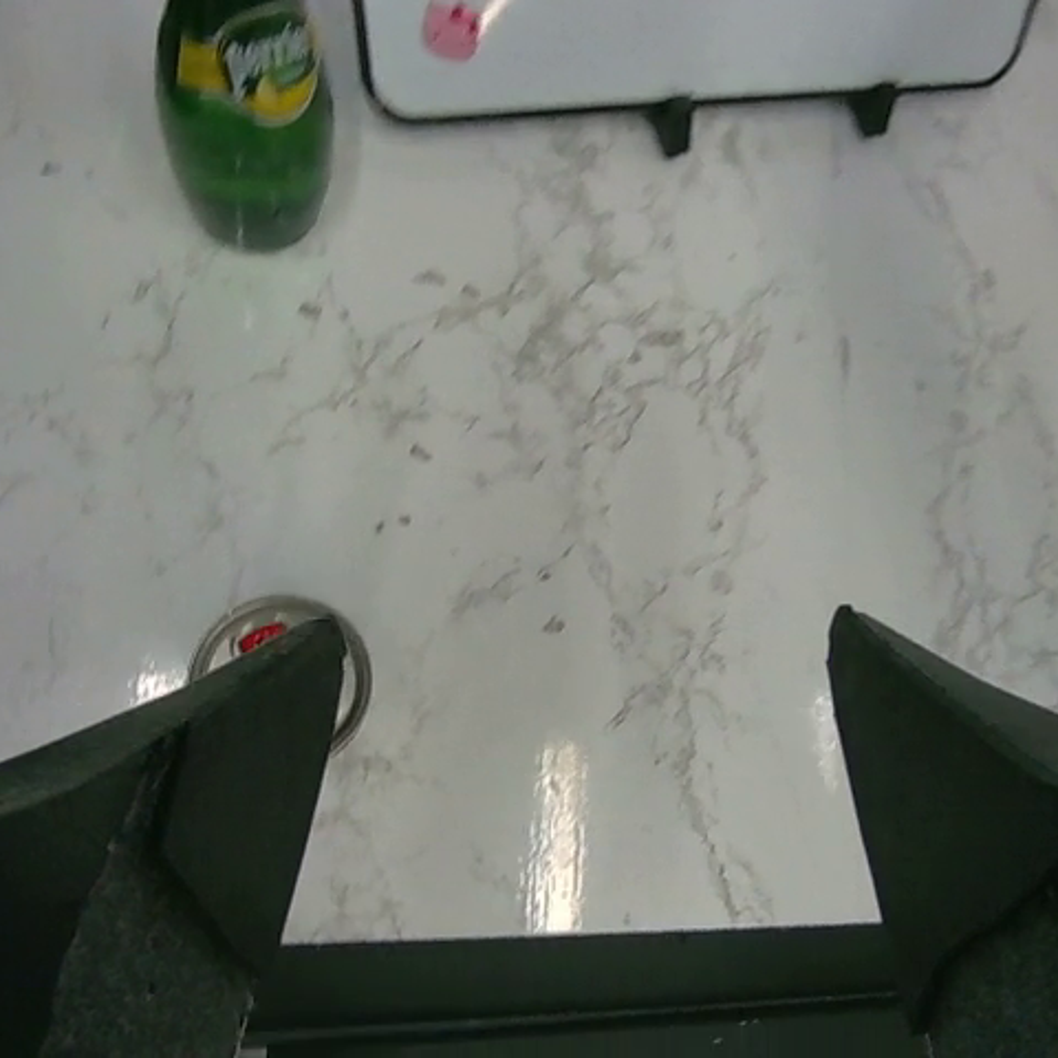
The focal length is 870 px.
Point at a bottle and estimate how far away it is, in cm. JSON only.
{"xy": [241, 82], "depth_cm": 30.1}
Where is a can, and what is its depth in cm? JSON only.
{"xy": [256, 622], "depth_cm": 37.4}
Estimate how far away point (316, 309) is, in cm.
41.0
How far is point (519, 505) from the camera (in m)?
0.422
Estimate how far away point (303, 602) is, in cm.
38.1
